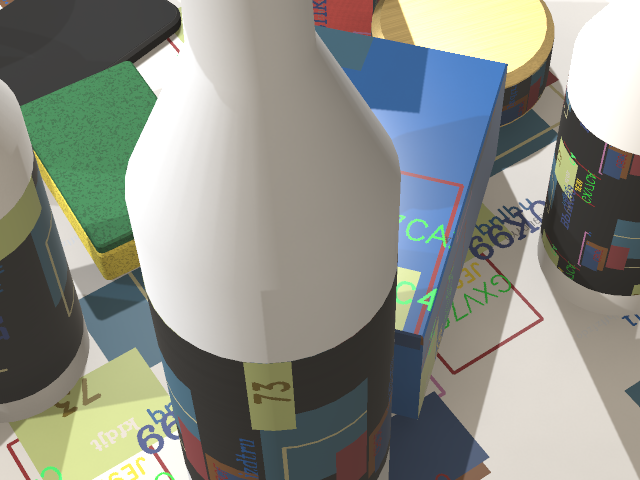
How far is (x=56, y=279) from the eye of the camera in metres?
0.494

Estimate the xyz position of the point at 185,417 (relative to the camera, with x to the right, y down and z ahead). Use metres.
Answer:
(-0.043, 0.057, 0.422)

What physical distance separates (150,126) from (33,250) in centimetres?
14.0

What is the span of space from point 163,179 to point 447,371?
23.3 centimetres

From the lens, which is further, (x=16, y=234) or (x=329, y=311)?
(x=16, y=234)

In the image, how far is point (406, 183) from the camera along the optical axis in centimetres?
52.0

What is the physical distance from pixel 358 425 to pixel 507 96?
0.749 ft

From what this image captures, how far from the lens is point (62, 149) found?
1.906 feet

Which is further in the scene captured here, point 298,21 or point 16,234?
point 16,234

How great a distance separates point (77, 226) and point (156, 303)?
20.6cm

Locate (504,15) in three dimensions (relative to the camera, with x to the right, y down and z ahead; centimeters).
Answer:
(8.6, -10.4, 61.3)

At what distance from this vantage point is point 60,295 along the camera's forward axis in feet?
1.644

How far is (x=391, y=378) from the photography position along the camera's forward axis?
0.434 m

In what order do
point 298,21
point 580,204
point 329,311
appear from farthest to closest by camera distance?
point 580,204 → point 329,311 → point 298,21

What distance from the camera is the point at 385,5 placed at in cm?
61.8

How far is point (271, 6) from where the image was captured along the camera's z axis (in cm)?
29.4

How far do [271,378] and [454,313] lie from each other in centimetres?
19.4

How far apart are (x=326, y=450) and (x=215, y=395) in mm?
47

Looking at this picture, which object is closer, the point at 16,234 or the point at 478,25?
the point at 16,234

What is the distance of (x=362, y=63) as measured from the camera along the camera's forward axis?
56.0cm

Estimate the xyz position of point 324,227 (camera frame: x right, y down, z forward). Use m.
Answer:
(0.001, -0.003, 0.336)

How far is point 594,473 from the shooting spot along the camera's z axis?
51.1 cm

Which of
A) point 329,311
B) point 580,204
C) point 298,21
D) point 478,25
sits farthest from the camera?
point 478,25
